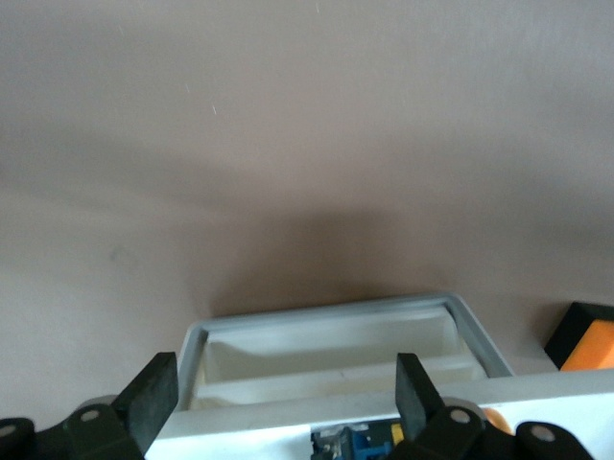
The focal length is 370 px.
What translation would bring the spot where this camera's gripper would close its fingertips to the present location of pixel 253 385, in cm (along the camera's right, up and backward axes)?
(-3.8, -6.9, -15.7)

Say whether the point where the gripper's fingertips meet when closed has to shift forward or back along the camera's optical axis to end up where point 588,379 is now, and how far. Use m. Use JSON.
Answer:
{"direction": "forward", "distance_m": 0.057}

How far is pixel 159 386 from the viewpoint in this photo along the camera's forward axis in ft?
0.44

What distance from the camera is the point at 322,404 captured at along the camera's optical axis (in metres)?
0.22

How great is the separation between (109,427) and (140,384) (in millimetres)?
24

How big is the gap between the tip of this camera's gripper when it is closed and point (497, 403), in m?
0.13

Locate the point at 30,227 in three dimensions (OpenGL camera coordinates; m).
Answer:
(-0.265, 0.006, -0.349)

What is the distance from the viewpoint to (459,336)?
0.36 meters

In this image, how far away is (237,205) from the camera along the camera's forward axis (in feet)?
1.13

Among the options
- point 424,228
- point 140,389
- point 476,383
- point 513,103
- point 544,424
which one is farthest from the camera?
point 424,228

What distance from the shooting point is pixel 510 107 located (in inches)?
12.12

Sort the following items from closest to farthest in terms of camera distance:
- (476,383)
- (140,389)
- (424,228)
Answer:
(140,389) < (476,383) < (424,228)

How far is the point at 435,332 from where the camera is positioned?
388 millimetres

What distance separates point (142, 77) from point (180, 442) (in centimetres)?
26.1

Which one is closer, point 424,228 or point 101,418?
point 101,418

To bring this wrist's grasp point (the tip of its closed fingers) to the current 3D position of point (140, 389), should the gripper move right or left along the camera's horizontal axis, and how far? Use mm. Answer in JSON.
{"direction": "left", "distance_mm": 45}

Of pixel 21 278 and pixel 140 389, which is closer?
pixel 140 389

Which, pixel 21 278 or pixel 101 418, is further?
pixel 21 278

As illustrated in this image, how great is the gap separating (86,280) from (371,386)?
300 mm

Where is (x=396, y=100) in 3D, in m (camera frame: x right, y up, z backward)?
(0.071, 0.110, -0.303)

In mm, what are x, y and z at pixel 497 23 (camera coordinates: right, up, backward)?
(142, 159, -278)

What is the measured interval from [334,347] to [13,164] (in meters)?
0.34

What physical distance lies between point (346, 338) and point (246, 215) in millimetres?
168

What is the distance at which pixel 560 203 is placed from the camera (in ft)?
1.15

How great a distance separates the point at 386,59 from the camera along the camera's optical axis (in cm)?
28.8

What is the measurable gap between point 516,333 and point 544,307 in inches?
1.74

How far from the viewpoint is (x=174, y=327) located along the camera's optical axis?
0.41 metres
